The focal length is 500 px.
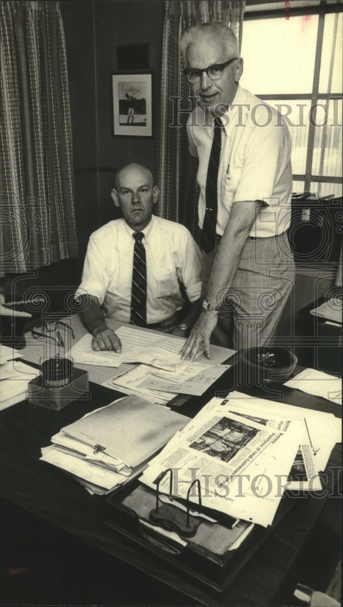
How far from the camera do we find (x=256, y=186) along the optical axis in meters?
1.88

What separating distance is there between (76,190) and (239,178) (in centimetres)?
199

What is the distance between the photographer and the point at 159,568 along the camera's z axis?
0.85 metres

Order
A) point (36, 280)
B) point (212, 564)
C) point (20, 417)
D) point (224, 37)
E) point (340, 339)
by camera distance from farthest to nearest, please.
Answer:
point (36, 280) > point (340, 339) > point (224, 37) > point (20, 417) > point (212, 564)

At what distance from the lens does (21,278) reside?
3.54 metres

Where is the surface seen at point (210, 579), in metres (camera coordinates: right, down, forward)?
(0.06, 0.45, 0.81)

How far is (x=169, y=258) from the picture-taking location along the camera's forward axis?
235 centimetres

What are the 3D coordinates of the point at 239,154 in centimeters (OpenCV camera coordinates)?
(28, -61, 204)

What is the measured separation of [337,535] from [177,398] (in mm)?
618

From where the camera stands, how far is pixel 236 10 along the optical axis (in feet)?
9.64

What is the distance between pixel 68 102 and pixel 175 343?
7.76ft

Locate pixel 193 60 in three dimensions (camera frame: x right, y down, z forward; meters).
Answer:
(0.08, -0.95, 1.93)

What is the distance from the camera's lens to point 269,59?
314 centimetres

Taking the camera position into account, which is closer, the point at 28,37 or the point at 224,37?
the point at 224,37

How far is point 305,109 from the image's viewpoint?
125 inches

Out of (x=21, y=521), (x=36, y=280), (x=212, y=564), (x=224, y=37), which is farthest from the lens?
(x=36, y=280)

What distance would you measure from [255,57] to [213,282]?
2004 millimetres

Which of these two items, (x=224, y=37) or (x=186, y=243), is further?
(x=186, y=243)

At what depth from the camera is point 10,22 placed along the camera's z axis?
2.99m

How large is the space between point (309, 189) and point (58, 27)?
6.48ft

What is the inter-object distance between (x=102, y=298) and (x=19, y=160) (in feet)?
4.91

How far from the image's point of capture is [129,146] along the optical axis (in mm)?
3727

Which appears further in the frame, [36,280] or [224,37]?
[36,280]
